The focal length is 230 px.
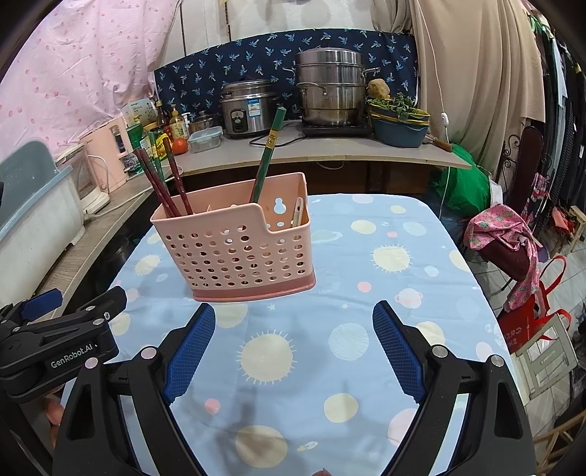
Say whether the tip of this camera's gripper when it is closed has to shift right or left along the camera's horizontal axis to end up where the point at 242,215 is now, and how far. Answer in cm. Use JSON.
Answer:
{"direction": "left", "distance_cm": 5.3}

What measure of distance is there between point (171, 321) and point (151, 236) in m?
0.278

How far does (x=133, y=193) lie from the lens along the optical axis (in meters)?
0.523

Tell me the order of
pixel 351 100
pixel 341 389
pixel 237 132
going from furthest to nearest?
pixel 237 132 → pixel 351 100 → pixel 341 389

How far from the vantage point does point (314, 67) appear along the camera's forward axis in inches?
25.01

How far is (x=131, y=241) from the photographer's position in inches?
23.75

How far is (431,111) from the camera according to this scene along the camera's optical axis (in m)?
0.839

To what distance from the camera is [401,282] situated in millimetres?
300

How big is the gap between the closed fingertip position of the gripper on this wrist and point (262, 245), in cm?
13.9

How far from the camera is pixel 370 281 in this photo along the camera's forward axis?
12.16 inches

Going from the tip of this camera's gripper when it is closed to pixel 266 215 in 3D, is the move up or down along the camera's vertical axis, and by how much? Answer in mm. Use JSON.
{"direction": "up", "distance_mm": 77}

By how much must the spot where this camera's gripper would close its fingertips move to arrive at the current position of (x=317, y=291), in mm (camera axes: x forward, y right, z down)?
(177, 31, 25)

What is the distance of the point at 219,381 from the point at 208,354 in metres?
0.041

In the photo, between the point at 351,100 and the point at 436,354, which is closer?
the point at 436,354

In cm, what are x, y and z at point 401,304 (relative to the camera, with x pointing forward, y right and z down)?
(27.2, 14.3, 7.8)

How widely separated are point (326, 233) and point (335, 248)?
41 mm

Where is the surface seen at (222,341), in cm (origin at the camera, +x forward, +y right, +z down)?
(26.1, -9.2, 12.1)

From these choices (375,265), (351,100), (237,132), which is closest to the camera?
(375,265)

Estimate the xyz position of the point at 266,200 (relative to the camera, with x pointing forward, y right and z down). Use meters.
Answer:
(0.285, -0.036, -0.058)

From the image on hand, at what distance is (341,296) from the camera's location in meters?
0.295

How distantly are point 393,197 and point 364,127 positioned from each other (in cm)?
44.3

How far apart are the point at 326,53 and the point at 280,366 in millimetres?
903

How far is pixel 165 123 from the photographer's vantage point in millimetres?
886

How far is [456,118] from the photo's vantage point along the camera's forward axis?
2.763ft

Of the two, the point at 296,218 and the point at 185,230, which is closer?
the point at 185,230

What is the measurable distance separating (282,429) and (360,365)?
11.0cm

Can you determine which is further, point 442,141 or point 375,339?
point 442,141
